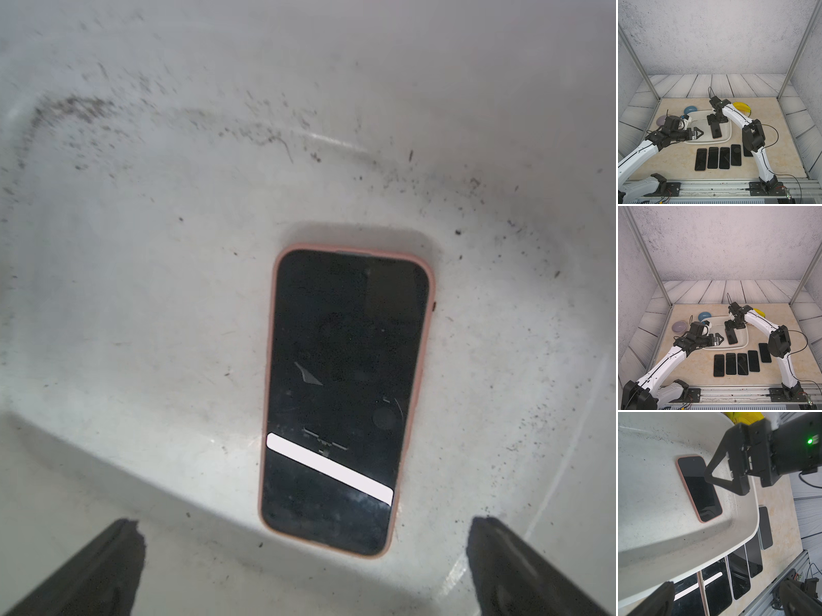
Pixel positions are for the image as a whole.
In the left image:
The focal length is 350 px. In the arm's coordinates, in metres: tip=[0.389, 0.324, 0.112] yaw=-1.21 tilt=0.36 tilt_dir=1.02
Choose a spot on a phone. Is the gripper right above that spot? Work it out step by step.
Phone: pixel (347, 399)
Going straight down, the gripper lands at: (347, 395)
Error right in the picture ≈ -0.001 m
Error up in the picture ≈ -0.002 m
Picture right, in the arm's axes = (cos(yaw), sin(yaw)) = (cos(-1.21), sin(-1.21)) = (0.353, -0.936)
Picture up, in the arm's axes = (-sin(yaw), cos(yaw)) = (0.936, 0.353)
Move = error right × picture right + error up × picture up = -0.001 × (0.353, -0.936) + (-0.002) × (0.936, 0.353) = (-0.002, 0.000) m
New position = tip + move = (0.389, 0.324) + (-0.002, 0.000) = (0.387, 0.324) m
Length of the move = √((-0.002)² + 0.000²) = 0.002 m
Lined up (within 0.02 m)? 0.002 < 0.02, so yes
